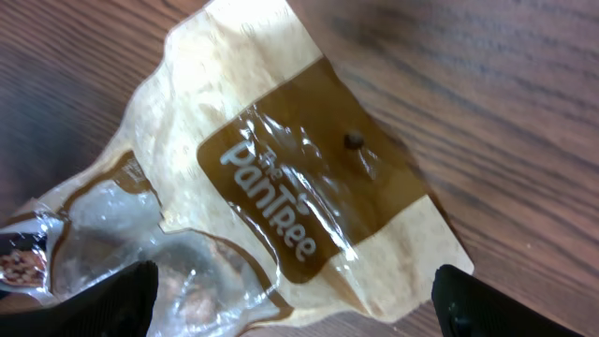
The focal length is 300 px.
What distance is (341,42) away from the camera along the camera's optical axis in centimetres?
11.5

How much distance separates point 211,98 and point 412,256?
4.01 inches

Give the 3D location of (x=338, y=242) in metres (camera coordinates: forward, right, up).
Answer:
(0.123, 0.017, -0.030)

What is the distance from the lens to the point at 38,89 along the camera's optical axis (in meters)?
0.168

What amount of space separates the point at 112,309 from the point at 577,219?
154 mm

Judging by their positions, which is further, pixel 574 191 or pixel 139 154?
pixel 139 154

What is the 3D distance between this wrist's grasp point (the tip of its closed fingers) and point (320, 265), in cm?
3.4

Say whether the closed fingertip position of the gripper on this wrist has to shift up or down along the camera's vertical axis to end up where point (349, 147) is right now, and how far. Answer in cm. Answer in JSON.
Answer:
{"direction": "up", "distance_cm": 4.3}

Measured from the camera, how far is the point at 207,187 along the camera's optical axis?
12.4cm

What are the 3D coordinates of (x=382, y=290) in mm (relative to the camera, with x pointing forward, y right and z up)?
(125, 35, -51)

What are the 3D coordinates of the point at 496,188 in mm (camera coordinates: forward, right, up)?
(116, 77, -8)

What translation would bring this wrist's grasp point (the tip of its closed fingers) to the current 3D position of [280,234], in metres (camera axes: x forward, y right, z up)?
(0.030, -0.007, 0.007)

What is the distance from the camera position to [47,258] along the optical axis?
0.501 ft

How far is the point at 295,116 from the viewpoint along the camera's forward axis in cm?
11.7

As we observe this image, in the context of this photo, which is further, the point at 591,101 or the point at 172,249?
the point at 172,249

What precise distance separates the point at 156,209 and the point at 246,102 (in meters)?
0.064

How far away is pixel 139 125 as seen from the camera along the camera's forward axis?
132mm

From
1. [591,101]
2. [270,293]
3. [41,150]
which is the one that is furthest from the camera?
[41,150]

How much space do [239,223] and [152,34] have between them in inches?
3.72

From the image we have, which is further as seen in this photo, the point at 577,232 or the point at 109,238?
the point at 109,238

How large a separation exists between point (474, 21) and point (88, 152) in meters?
0.196

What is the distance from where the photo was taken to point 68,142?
17.4 centimetres

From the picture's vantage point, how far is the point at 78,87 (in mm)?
159

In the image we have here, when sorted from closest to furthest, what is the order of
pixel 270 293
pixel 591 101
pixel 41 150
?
pixel 591 101
pixel 270 293
pixel 41 150

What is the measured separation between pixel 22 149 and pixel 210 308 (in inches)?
6.32

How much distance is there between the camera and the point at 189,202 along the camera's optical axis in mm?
129

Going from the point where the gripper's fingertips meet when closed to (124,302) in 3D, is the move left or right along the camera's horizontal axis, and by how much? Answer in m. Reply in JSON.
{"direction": "left", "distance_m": 0.045}
